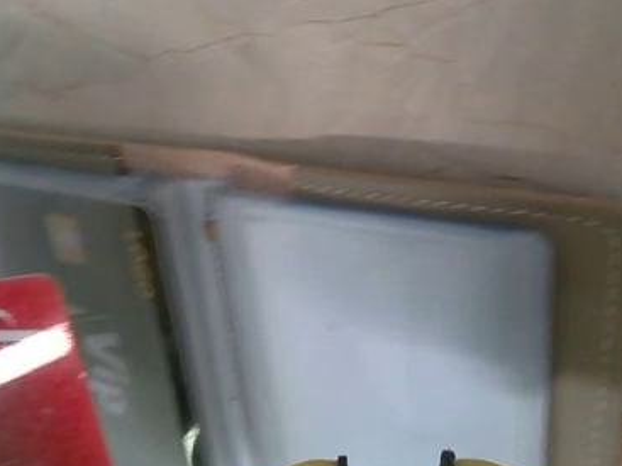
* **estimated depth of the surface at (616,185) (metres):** 0.095
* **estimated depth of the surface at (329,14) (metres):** 0.109
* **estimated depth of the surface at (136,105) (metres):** 0.139
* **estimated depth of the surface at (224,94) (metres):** 0.126
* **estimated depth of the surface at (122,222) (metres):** 0.139
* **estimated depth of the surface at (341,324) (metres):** 0.123
